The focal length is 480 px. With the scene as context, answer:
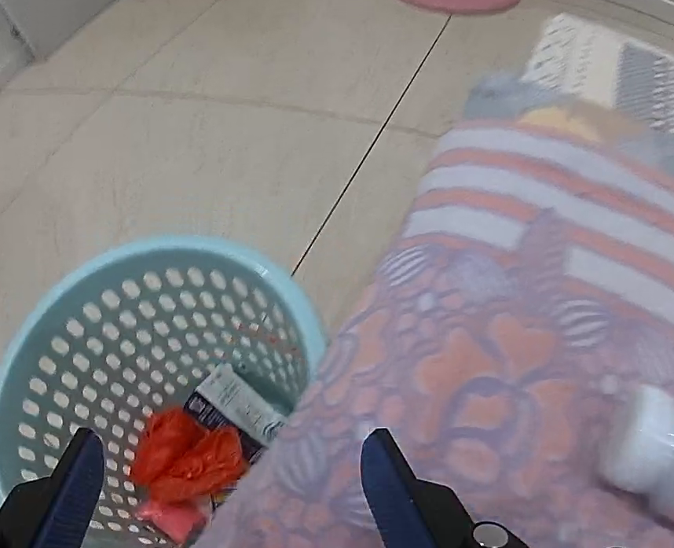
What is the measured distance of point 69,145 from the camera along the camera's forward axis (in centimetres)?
107.5

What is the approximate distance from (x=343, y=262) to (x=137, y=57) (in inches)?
40.87

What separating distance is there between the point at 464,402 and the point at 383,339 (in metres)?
0.048

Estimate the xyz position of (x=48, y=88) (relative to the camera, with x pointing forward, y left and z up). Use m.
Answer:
(1.321, 0.918, 0.650)

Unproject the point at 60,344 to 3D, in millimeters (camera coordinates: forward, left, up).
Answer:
(362, 234, -58)

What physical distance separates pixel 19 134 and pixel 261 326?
4.161 ft

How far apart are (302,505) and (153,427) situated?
1.079ft

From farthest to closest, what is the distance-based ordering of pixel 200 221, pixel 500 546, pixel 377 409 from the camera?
pixel 200 221 > pixel 377 409 > pixel 500 546

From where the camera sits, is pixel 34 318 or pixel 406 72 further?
pixel 406 72

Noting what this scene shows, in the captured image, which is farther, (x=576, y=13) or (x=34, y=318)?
(x=576, y=13)

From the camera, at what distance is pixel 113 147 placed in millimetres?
1024

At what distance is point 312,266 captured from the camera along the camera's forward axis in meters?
0.747

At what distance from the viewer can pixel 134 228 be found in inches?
33.62

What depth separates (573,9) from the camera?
1.132m

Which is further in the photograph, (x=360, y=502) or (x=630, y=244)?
(x=630, y=244)

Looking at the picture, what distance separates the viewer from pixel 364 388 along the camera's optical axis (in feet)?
0.679

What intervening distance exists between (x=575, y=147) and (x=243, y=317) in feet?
0.949

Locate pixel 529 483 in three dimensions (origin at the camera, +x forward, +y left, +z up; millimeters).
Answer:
(174, -82, -81)

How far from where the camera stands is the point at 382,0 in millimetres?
1241

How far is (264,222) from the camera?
0.811 meters

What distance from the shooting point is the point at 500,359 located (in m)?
0.204

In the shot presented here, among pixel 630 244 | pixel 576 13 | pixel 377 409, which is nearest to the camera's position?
pixel 377 409

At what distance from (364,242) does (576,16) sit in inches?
40.00
